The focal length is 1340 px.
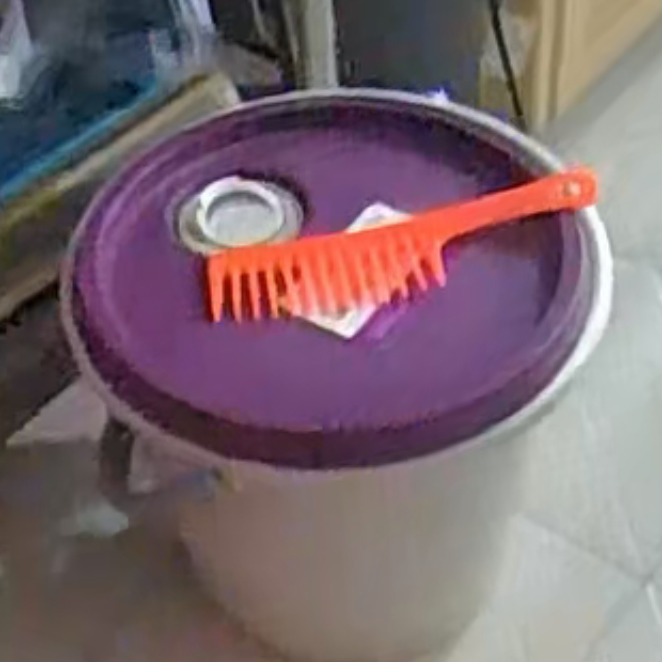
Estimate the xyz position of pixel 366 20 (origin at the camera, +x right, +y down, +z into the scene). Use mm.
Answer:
(31, -273, 1202)

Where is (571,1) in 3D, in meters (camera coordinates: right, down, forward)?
(0.202, -0.278, 1.159)

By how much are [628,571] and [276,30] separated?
553 mm

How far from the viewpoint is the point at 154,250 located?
33.16 inches

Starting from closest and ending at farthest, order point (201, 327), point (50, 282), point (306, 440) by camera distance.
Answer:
point (306, 440) → point (201, 327) → point (50, 282)

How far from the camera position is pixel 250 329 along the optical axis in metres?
0.776

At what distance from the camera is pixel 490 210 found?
806 mm

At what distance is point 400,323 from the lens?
0.772m

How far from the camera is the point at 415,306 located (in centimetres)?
77.7

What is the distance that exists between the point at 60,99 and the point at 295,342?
30.8 cm

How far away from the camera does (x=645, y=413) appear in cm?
105.9

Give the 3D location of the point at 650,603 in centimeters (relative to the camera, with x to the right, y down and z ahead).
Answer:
(22.4, 19.2, 94.4)

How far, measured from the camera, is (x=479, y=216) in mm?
805

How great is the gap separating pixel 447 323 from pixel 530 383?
6.0 cm

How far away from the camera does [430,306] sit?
77.3 cm

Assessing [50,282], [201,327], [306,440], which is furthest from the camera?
[50,282]

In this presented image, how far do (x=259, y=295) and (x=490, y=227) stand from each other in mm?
142

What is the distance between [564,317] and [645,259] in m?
0.476

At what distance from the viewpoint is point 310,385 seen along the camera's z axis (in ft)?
2.406

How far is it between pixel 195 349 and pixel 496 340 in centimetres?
17.0

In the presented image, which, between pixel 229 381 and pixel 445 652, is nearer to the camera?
pixel 229 381

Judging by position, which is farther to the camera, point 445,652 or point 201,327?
point 445,652

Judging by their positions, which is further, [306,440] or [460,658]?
[460,658]
